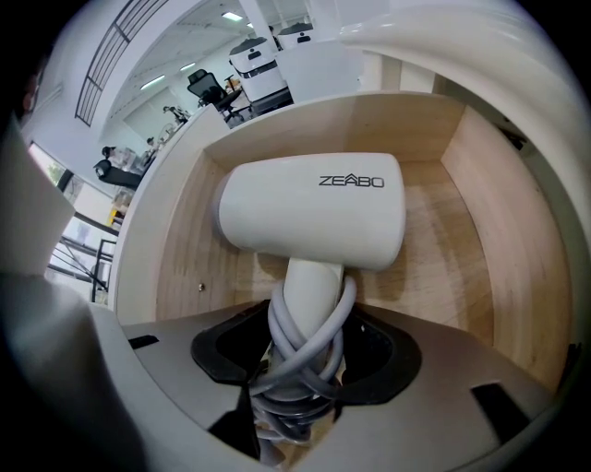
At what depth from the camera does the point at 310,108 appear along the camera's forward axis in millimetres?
81

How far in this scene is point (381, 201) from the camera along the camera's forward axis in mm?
62

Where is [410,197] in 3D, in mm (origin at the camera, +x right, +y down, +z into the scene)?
(106, -36, 112)

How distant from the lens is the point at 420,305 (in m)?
0.08

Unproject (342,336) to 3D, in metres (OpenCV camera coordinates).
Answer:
(0.026, 0.064, 0.074)

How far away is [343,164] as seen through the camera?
0.07 m

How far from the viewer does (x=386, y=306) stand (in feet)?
0.30

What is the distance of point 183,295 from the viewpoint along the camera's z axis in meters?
0.08

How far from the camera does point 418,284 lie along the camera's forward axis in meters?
0.09

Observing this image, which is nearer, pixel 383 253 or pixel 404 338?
pixel 404 338

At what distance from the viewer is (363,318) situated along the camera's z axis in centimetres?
6.5

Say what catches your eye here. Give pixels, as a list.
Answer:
- drawer floor (471, 231)

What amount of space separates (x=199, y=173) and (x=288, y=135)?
0.08 metres

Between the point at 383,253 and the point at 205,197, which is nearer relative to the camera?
the point at 383,253

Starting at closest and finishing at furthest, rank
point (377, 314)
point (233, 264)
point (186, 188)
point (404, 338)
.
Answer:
point (404, 338) < point (377, 314) < point (186, 188) < point (233, 264)

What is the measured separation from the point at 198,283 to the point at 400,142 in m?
0.21

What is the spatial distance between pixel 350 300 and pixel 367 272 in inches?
1.52

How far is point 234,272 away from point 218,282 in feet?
0.07
